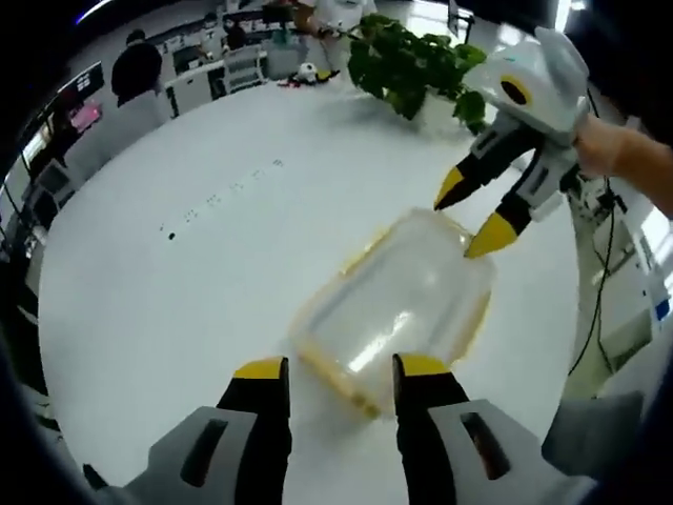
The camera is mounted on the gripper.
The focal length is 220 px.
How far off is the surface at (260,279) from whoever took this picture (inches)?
9.0 inches

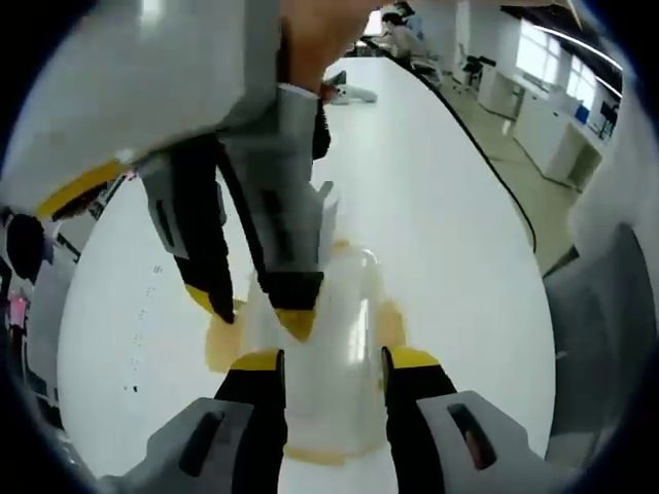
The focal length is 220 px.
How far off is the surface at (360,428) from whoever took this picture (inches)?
6.2 inches

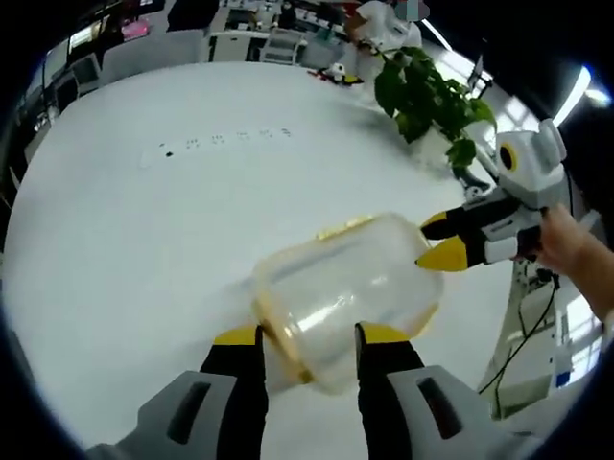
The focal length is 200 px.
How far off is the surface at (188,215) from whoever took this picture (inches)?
7.8 inches

